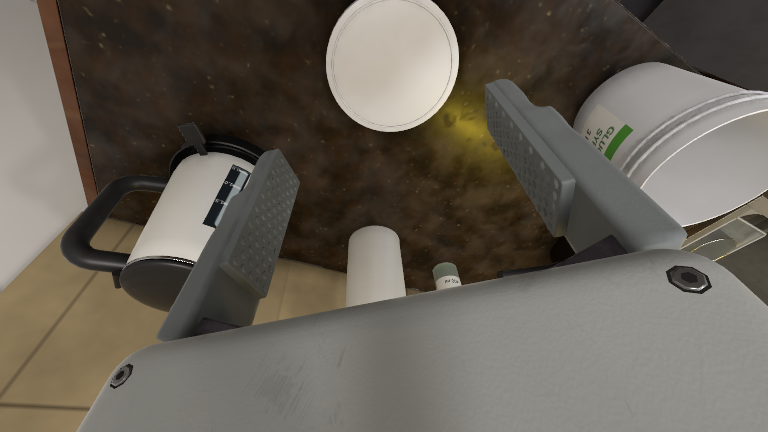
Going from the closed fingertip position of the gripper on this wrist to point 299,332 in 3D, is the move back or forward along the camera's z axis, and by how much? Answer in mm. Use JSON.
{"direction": "back", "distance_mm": 90}

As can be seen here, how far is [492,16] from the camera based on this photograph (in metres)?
0.357

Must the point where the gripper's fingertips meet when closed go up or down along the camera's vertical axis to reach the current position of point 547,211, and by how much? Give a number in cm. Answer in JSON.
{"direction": "down", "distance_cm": 3.6}

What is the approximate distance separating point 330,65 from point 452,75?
0.527 ft

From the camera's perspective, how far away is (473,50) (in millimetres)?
382

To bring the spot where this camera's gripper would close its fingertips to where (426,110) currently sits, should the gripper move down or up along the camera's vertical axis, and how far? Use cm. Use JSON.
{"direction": "up", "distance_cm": 11.5}

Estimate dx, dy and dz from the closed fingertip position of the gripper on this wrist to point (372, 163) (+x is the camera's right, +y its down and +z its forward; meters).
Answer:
(-0.018, -0.051, 0.355)

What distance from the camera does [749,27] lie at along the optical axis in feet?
2.377

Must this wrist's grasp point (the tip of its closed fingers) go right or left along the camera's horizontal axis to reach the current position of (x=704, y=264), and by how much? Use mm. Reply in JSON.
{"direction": "right", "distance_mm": 45}

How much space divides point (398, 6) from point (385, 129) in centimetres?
15.3

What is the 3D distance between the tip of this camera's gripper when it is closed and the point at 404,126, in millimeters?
315

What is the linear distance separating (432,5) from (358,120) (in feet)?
0.544

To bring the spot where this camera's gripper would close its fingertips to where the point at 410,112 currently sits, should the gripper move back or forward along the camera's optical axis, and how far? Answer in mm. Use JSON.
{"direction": "forward", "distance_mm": 283}

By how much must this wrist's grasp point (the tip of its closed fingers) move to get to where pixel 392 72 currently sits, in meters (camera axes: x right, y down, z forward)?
(0.012, -0.151, 0.243)

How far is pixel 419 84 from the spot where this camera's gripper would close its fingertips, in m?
0.296

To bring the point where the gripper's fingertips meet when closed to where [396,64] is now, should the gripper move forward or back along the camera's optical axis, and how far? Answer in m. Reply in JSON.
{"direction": "forward", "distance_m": 0.237}

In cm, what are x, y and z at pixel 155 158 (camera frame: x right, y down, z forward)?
(-36.5, -9.2, 46.8)

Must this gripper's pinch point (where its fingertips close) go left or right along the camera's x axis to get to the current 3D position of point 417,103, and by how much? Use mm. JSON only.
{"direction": "right", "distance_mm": 49}

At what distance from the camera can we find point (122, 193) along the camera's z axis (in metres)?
0.399

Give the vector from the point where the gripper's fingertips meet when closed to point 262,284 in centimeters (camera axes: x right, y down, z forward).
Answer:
(-4.3, 6.2, -3.6)
